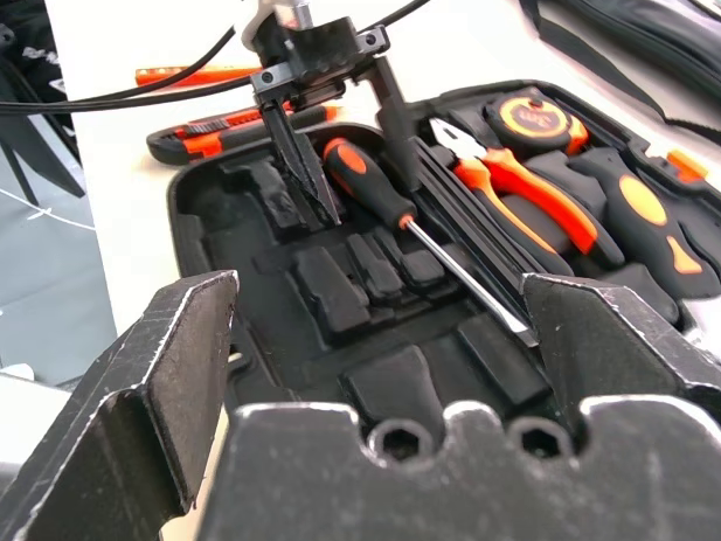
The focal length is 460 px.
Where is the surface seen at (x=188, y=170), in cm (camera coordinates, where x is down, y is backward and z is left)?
(-5.9, -27.0, 10.0)

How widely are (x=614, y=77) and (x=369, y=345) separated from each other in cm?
33.3

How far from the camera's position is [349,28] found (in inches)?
8.94

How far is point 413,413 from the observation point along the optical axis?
189 mm

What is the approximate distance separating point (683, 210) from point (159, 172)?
0.33 meters

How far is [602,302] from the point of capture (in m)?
0.07

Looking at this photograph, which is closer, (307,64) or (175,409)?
(175,409)

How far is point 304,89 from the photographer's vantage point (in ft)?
0.82

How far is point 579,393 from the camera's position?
0.263 ft

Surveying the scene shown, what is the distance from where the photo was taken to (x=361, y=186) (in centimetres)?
27.3

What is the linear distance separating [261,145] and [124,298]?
0.395 ft

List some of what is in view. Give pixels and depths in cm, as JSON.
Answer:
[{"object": "black-and-orange screwdriver", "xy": [374, 188], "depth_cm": 27.0}]

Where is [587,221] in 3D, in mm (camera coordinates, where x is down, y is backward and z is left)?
(-27, -255, -124)

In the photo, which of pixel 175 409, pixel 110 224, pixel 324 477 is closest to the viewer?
pixel 324 477

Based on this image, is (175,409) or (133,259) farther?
(133,259)

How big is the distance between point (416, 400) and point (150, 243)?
0.18m

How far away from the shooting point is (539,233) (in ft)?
0.85

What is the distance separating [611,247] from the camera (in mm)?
246
